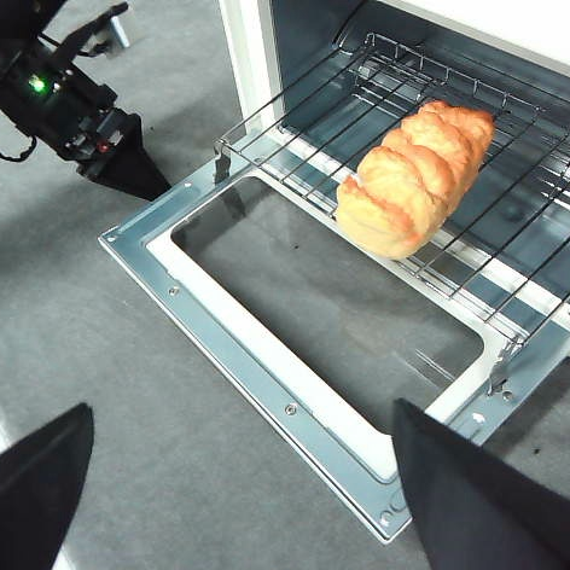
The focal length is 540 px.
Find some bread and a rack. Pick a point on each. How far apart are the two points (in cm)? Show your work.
Bread: at (413, 180), depth: about 29.6 cm
Rack: at (522, 231), depth: about 38.5 cm
Gap in the image plane: about 10.6 cm
Depth gap = 38.5 - 29.6 = 8.9 cm
Straight-line distance = sqrt(gap in the image plane^2 + depth gap^2) = sqrt(10.6^2 + 8.9^2) = 13.8 cm
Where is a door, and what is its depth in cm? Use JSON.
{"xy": [244, 350], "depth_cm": 37.2}
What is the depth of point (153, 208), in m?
0.46
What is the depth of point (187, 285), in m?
0.41
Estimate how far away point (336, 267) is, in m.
0.42
